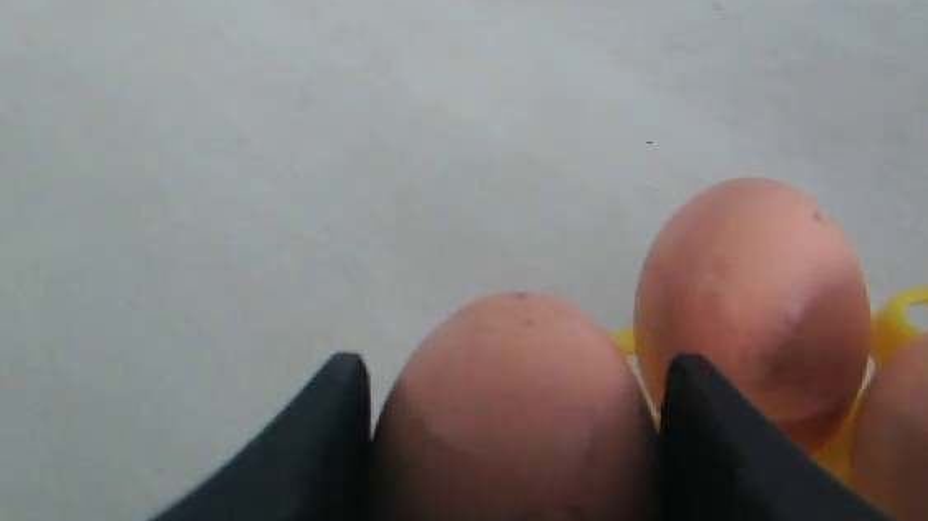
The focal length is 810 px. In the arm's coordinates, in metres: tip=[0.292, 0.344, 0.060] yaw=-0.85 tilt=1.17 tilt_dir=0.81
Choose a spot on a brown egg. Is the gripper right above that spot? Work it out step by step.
Brown egg: pixel (511, 480)
Where the gripper would land: (521, 412)
Error right in the picture ≈ 0.002 m
Error up in the picture ≈ -0.019 m
Picture right, in the arm's axes = (cos(yaw), sin(yaw)) = (cos(-0.85), sin(-0.85)) = (0.660, -0.751)
Picture up, in the arm's axes = (-sin(yaw), cos(yaw)) = (0.751, 0.660)
Move = error right × picture right + error up × picture up = 0.002 × (0.660, -0.751) + (-0.019) × (0.751, 0.660) = (-0.013, -0.014) m
Goal = tip + move = (0.292, 0.344) + (-0.013, -0.014) = (0.279, 0.330) m
Distance to move = √((-0.013)² + (-0.014)²) = 0.019 m
Lined up (within 0.02 m)? 0.019 < 0.02, so yes
